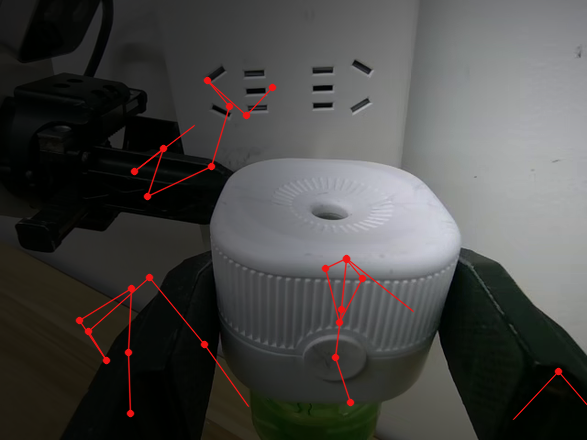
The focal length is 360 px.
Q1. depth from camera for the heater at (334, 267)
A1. 66 millimetres.

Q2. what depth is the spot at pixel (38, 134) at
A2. 124 millimetres.

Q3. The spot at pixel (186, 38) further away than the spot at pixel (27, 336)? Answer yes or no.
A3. No.

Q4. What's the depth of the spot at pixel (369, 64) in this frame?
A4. 113 millimetres.

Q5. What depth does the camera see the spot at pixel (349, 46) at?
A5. 111 millimetres.

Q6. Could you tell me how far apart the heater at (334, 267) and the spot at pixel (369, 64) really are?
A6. 77 millimetres.

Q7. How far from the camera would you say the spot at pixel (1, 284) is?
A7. 397 millimetres.

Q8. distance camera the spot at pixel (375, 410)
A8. 97 millimetres.

